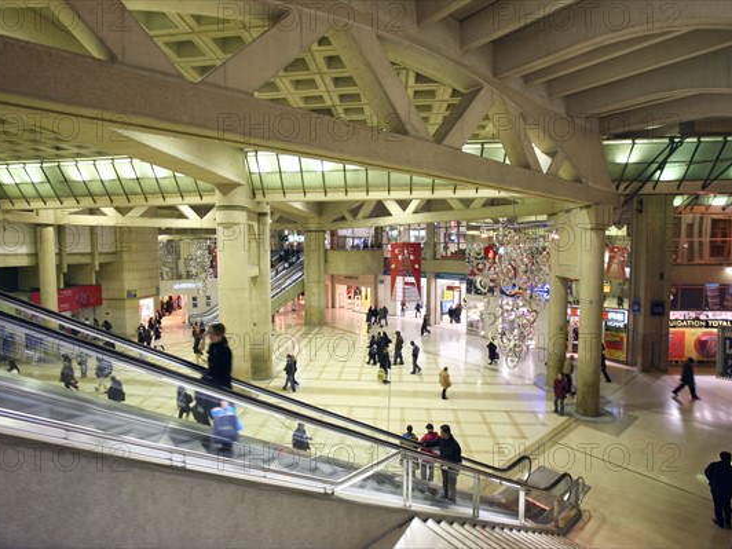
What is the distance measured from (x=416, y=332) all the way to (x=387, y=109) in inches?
721

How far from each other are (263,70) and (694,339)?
701 inches

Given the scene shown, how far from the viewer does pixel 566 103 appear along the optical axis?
787 centimetres

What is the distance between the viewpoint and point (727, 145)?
11249 millimetres

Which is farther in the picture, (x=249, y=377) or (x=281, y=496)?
(x=249, y=377)

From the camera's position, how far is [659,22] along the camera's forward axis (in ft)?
14.9

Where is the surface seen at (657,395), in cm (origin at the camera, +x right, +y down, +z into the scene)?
(833, 347, 1239)

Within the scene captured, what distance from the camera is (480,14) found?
193 inches

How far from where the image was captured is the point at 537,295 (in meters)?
11.7

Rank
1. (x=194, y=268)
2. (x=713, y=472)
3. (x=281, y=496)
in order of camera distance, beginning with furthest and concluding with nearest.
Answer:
1. (x=194, y=268)
2. (x=713, y=472)
3. (x=281, y=496)

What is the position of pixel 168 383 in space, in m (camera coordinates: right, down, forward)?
(-1.44, 0.79, 3.02)

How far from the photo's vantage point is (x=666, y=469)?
8.01m

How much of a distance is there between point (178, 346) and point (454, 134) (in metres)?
16.9

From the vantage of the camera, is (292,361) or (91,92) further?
(292,361)

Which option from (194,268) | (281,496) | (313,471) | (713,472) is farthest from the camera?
(194,268)

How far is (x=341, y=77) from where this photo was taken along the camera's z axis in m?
7.69

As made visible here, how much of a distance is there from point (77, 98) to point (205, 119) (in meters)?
0.79

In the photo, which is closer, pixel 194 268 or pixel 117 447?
pixel 117 447

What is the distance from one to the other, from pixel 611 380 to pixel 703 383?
2591 mm

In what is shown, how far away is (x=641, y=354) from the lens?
15.0 metres

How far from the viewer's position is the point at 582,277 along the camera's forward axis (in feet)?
35.1

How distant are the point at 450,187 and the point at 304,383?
7.40m

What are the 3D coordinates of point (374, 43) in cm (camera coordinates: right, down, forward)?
(8, -216, 394)
